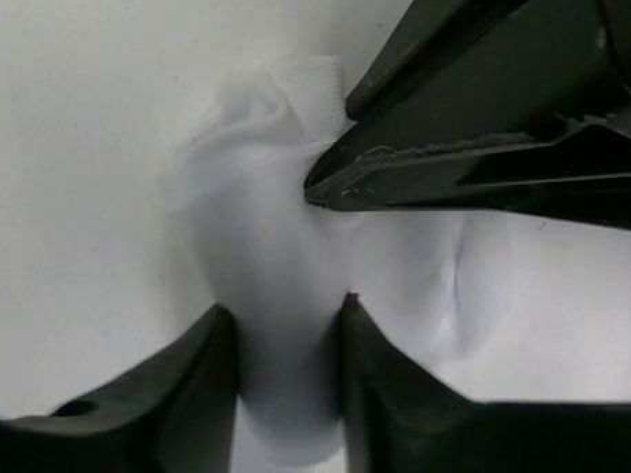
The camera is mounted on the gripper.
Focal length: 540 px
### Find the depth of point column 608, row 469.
3.2 centimeters

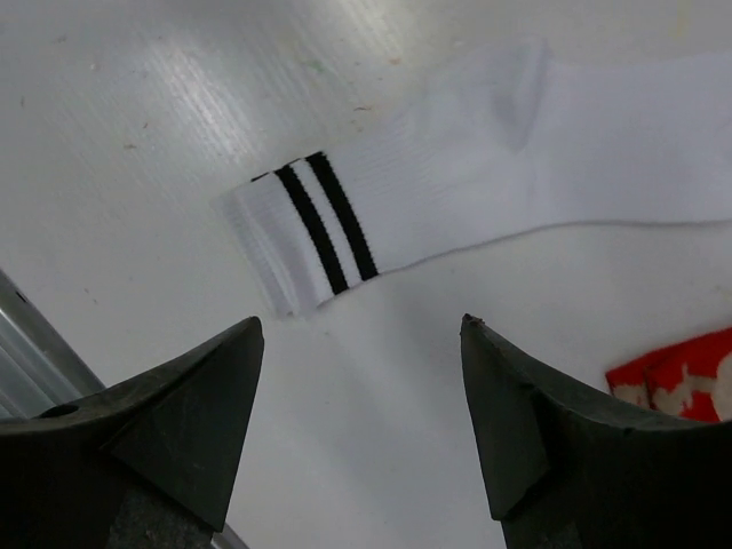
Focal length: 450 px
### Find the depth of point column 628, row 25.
21.5 centimeters

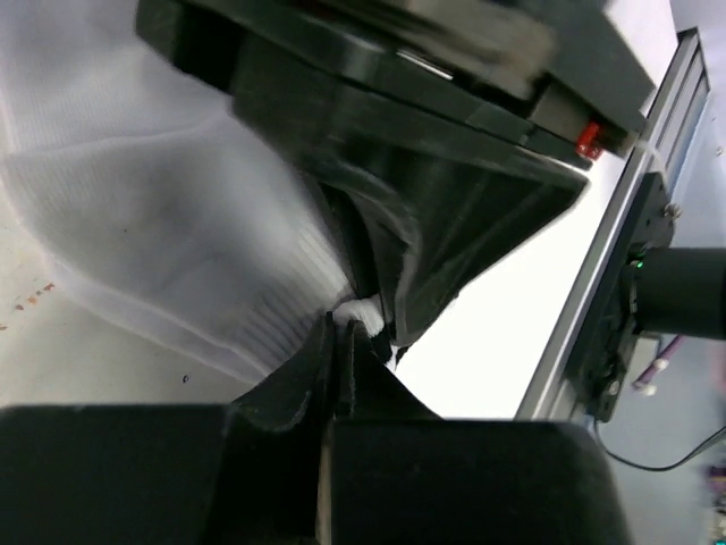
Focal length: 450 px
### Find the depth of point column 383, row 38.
5.2 centimeters

